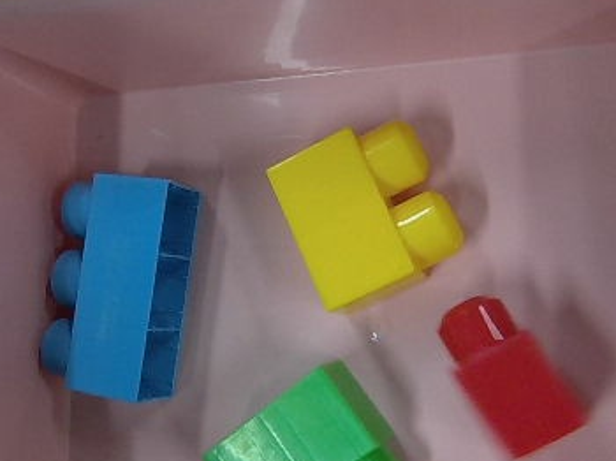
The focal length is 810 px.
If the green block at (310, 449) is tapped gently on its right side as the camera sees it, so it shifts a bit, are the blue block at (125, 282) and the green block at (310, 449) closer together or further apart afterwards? closer together
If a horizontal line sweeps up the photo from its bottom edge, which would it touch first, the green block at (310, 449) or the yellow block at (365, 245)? the green block
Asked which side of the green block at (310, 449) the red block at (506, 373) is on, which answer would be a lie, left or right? left
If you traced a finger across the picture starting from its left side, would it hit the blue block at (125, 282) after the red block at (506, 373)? no
